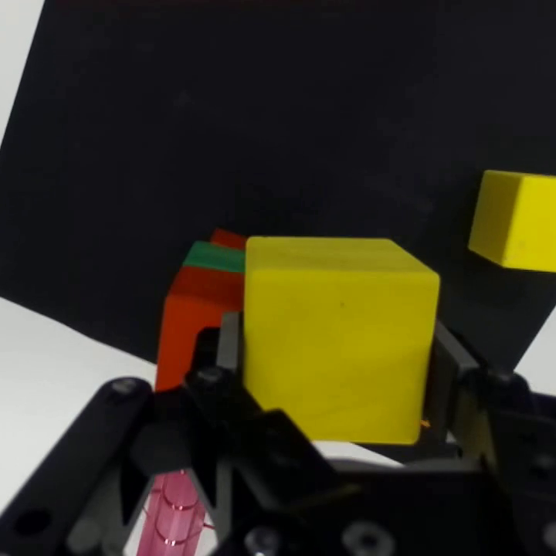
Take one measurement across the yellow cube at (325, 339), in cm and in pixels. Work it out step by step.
True span: about 5.2 cm
Opposite edges: (244, 337), (431, 342)
Span in pixels = sqrt((431 - 244)^2 + (342 - 337)^2) = 187 px
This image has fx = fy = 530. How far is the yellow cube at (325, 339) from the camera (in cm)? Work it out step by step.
Distance from the camera = focal length * true span / span in pixels = 530 * 5.2 / 187 = 14.7 cm
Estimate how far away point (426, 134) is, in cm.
32.2
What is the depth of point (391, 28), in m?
0.309
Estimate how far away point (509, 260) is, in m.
0.288
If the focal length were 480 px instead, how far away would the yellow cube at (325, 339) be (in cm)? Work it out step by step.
Distance from the camera = focal length * true span / span in pixels = 480 * 5.2 / 187 = 13.3 cm
